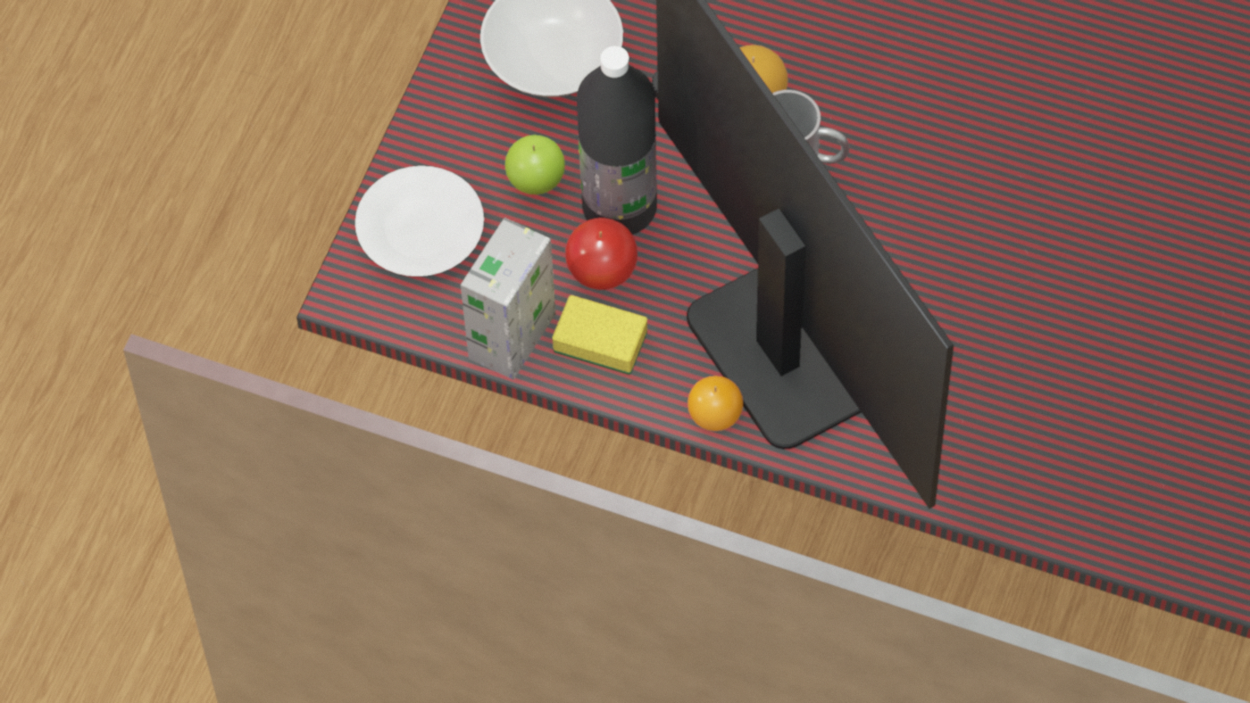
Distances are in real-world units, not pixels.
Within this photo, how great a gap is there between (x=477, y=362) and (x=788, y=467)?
1.244 feet

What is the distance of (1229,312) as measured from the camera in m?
4.46

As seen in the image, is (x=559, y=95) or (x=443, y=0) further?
(x=443, y=0)

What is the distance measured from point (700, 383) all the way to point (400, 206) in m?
0.44

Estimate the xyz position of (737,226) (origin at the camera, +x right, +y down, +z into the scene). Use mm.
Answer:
(127, -142, 4389)

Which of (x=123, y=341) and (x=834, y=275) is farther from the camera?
(x=123, y=341)

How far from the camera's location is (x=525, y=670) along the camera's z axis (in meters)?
4.27

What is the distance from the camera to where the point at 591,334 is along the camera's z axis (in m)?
4.42

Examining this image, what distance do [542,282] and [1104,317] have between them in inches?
25.60

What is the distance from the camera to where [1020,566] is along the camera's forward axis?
208.12 inches

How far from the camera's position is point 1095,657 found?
12.321 ft

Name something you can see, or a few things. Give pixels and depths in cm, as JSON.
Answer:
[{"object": "sponge", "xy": [600, 334], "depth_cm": 441.7}, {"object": "box", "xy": [509, 298], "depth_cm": 428.6}]

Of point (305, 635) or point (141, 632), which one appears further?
point (141, 632)

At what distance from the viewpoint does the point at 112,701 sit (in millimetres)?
5212

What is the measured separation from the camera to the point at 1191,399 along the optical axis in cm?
440.3

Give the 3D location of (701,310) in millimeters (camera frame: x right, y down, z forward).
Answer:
(88, -48, 4459)

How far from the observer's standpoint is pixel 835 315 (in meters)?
4.21

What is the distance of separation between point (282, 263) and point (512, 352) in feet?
4.01
